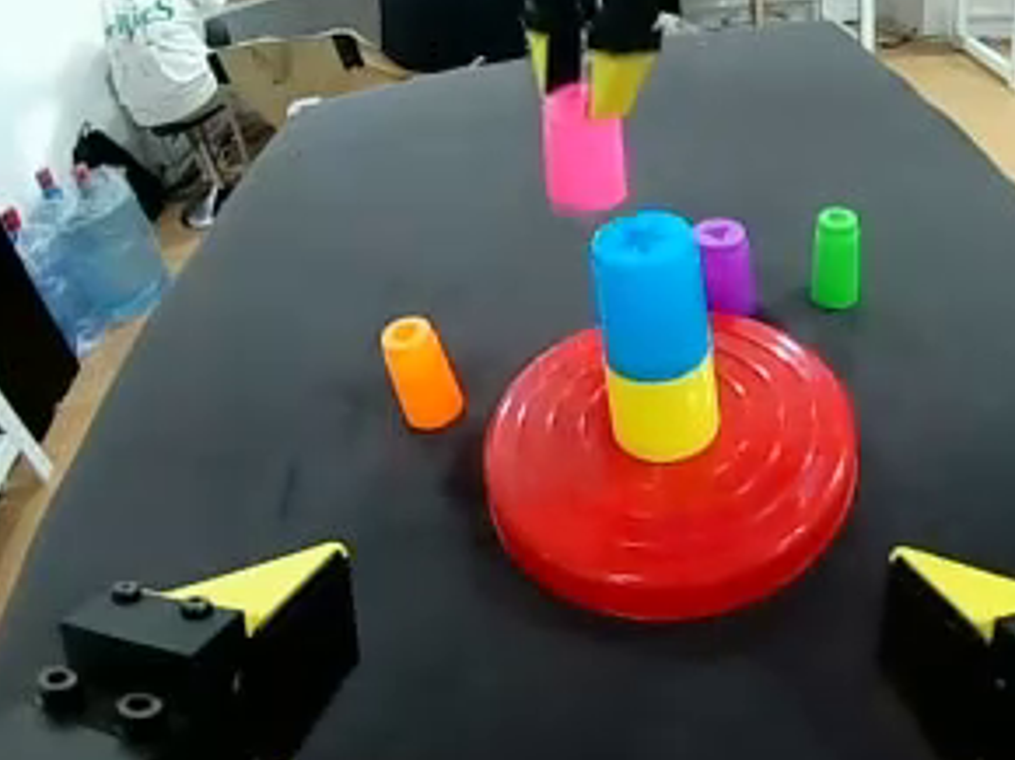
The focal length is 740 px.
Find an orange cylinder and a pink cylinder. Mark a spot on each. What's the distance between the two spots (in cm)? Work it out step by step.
Orange cylinder: at (421, 376), depth ≈ 36.0 cm
Pink cylinder: at (586, 148), depth ≈ 34.8 cm
Gap across the image ≈ 13.9 cm
Depth gap = 36.0 − 34.8 = 1.2 cm
Straight-line distance = √(gap across the image² + depth gap²) = √(13.9² + 1.2²) = 14.0 cm
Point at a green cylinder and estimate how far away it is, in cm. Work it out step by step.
Pixel: (834, 288)
Edge pixels: (836, 208), (836, 306)
Span in the image = 306 − 208 = 98 px
Actual span ≈ 5.5 cm
Distance = focal length × actual span / span in the image = 740 × 5.5 / 98 = 41.5 cm
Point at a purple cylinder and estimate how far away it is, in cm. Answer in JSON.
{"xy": [726, 253], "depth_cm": 38.6}
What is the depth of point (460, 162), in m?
0.64
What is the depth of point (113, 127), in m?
2.24
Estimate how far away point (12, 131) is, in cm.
165.3
